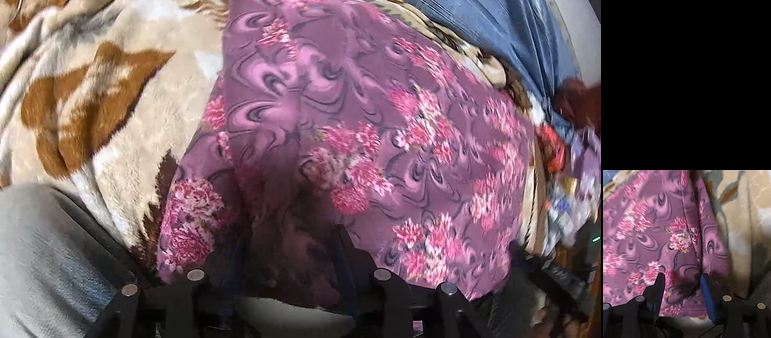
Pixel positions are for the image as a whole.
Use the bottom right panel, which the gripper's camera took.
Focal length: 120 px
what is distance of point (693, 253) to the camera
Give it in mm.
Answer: 140 mm
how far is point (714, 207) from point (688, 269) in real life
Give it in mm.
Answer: 104 mm
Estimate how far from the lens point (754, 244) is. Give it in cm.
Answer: 13.9 cm
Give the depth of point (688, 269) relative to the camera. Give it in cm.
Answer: 13.6 cm
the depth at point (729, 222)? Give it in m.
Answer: 0.159 m
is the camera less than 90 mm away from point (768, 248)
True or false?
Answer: false
